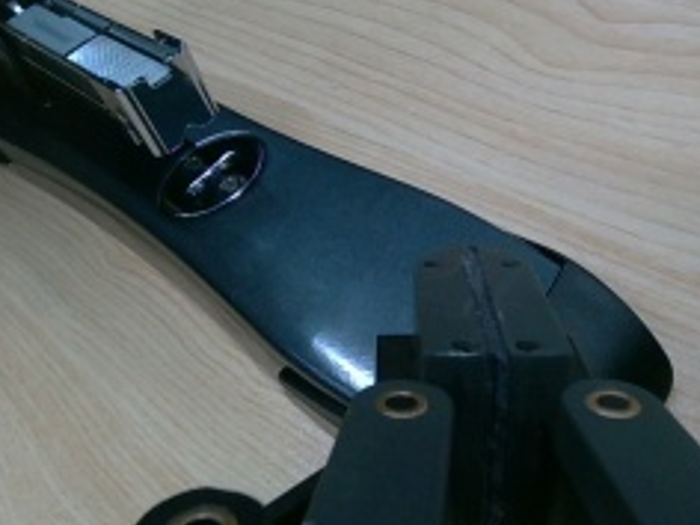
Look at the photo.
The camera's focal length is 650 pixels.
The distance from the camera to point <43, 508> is 13.4 cm.
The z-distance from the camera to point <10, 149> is 19.3 cm.
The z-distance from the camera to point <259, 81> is 20.5 cm.
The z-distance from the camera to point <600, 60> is 17.2 cm.
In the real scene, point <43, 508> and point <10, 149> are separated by 10.7 cm, point to point.
